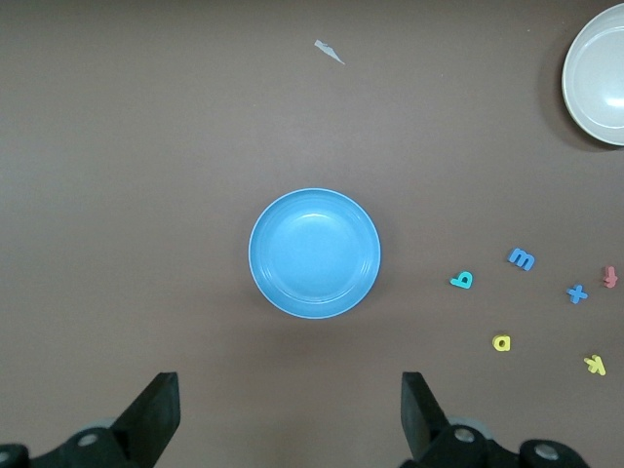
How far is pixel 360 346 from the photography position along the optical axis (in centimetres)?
60.4

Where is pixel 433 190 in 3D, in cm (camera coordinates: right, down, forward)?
(18.1, -7.3, 57.8)

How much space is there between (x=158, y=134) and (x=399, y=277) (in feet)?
1.42

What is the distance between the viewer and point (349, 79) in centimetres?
56.5

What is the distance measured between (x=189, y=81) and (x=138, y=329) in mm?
399

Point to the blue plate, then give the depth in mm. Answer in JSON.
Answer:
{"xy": [314, 253], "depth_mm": 586}

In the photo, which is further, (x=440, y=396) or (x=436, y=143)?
(x=440, y=396)

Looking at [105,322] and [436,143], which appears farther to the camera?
[105,322]

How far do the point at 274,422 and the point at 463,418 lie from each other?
0.31 metres

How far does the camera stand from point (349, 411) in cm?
61.5

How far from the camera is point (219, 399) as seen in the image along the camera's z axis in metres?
0.62

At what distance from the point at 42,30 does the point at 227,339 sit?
0.55 metres

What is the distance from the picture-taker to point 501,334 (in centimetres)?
59.6

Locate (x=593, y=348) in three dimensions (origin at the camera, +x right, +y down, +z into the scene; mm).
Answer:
(442, 175, 595)

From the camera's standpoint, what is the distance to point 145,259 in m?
0.60

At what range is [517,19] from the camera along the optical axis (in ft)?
1.81

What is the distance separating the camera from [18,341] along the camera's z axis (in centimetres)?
61.7
